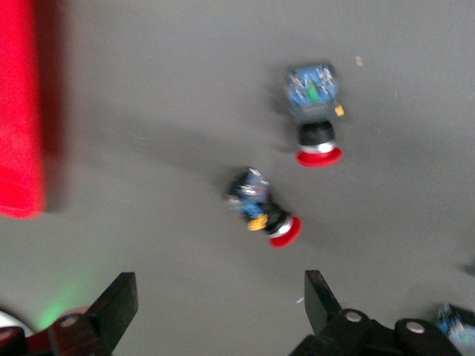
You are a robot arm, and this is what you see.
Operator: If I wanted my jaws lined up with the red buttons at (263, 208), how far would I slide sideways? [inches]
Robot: 1.3 to the right
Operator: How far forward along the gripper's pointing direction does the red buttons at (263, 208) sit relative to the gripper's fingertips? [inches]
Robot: 4.2
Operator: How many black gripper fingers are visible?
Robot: There are two black gripper fingers.
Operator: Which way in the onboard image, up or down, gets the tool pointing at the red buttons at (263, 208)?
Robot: up
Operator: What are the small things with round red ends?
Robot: Small push-button-like electronic parts
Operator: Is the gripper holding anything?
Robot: No, nothing.
